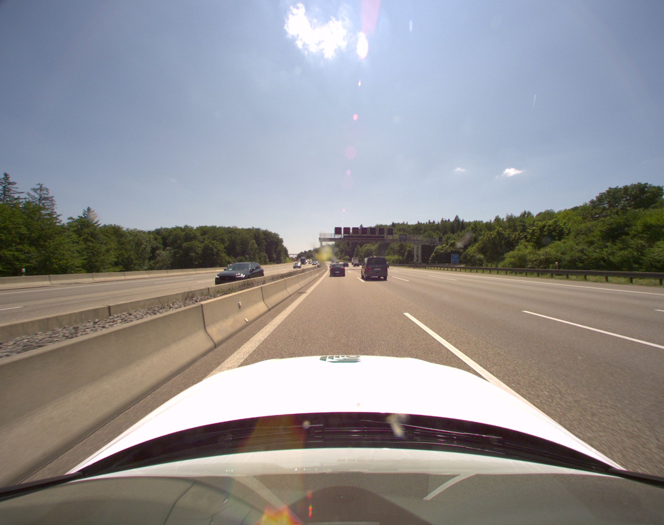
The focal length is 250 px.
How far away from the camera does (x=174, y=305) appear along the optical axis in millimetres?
6068

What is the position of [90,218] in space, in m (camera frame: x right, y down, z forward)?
(-73.17, -12.60, 73.70)

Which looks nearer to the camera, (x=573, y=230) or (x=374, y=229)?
(x=573, y=230)

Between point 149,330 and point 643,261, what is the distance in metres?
29.7

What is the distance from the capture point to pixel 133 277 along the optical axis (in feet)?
93.9

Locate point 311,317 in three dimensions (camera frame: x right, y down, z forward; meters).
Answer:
(-0.71, 1.56, 6.96)

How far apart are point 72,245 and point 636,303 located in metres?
76.0

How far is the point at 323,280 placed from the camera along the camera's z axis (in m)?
21.4

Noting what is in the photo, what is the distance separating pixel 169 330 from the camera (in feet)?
11.9

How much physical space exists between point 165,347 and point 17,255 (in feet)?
199

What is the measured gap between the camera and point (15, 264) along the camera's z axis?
4203cm

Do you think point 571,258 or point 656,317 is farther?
point 571,258

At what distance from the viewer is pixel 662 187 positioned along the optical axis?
55.9 m

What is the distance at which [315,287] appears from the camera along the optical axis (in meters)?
15.4

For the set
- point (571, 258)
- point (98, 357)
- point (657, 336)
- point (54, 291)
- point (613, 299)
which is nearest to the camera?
point (98, 357)

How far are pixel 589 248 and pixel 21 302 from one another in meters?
39.5

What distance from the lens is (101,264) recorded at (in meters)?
53.6

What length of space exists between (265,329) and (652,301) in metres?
12.8

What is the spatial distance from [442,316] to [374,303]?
2834 millimetres

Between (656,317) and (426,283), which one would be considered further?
(426,283)

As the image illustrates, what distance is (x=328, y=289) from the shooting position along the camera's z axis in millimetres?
14271

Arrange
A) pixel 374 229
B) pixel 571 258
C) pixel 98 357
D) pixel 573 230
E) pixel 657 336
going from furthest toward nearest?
pixel 374 229
pixel 573 230
pixel 571 258
pixel 657 336
pixel 98 357

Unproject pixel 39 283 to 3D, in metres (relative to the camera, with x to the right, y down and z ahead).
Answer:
(-23.49, 1.79, 19.65)
